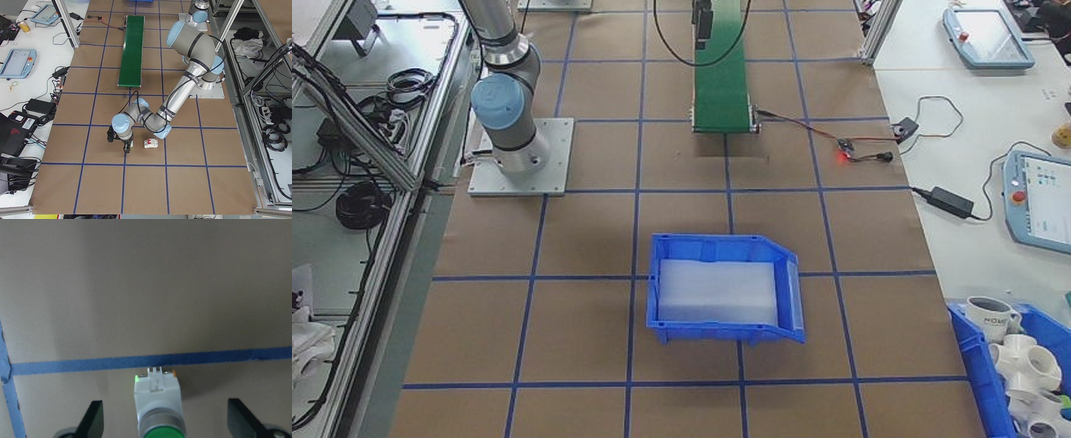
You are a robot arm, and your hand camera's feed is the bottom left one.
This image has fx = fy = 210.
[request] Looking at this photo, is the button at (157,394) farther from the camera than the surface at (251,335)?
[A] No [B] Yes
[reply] A
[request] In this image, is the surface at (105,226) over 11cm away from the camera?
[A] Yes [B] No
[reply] A
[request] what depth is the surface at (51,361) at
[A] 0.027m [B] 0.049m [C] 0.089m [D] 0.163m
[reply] D
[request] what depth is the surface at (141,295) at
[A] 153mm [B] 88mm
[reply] A
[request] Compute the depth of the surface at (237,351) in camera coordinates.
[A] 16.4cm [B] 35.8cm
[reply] A
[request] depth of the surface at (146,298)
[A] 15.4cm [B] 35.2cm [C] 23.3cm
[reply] A
